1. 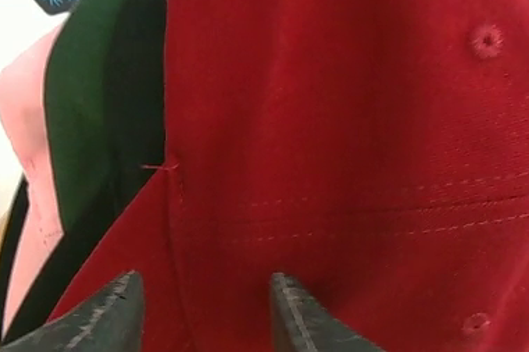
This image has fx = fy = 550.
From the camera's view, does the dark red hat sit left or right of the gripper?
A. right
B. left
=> A
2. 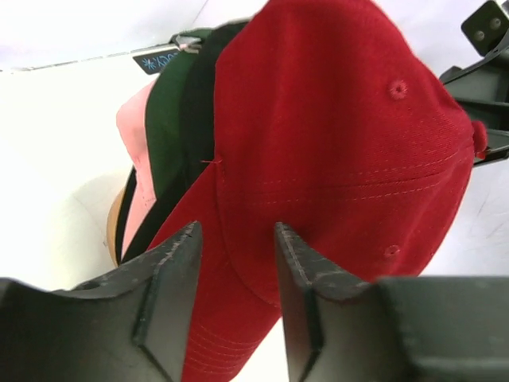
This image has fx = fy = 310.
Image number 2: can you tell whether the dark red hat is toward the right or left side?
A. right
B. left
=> A
